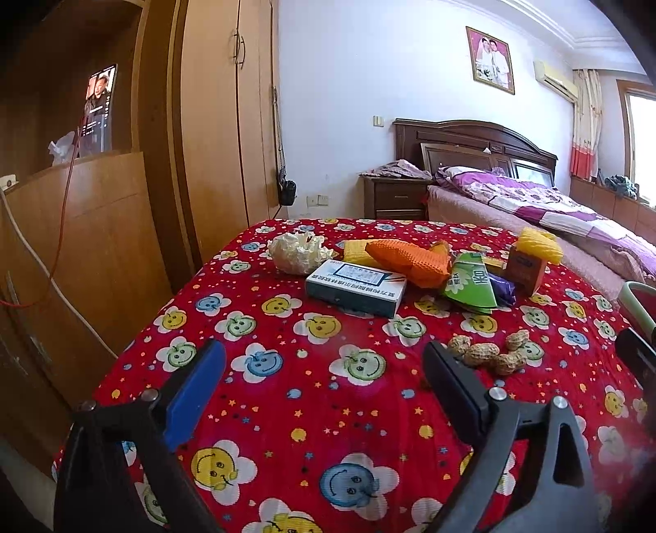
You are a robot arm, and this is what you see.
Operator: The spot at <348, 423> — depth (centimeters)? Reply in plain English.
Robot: Looking through the camera, the spot at <348, 423> is about 12.4 cm away.
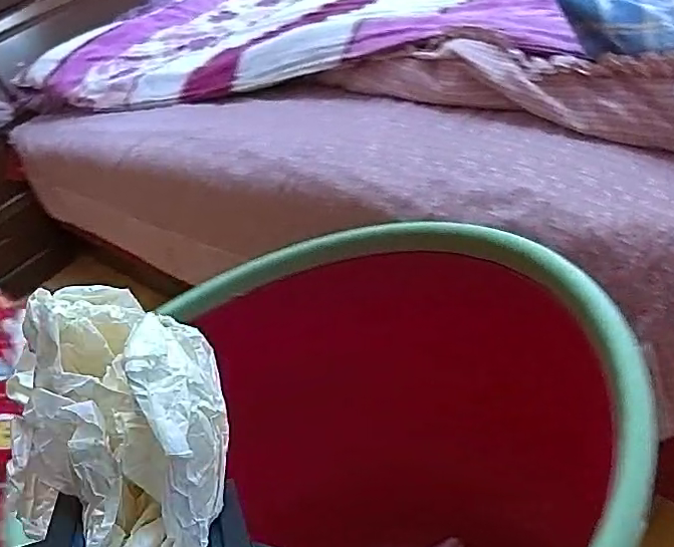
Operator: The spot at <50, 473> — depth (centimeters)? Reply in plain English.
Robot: Looking through the camera, the spot at <50, 473> is about 9.7 cm away.
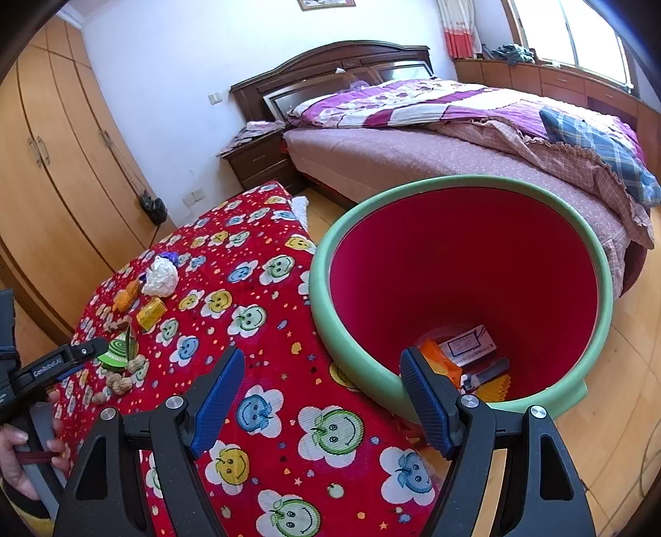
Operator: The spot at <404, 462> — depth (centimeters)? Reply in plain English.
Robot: Looking through the camera, the spot at <404, 462> is about 10.7 cm away.
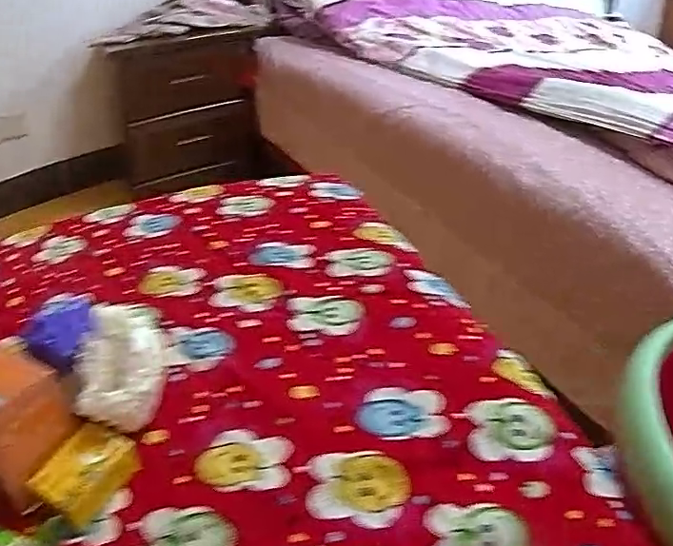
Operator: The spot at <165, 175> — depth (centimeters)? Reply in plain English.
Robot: Looking through the camera, the spot at <165, 175> is about 174.4 cm away.
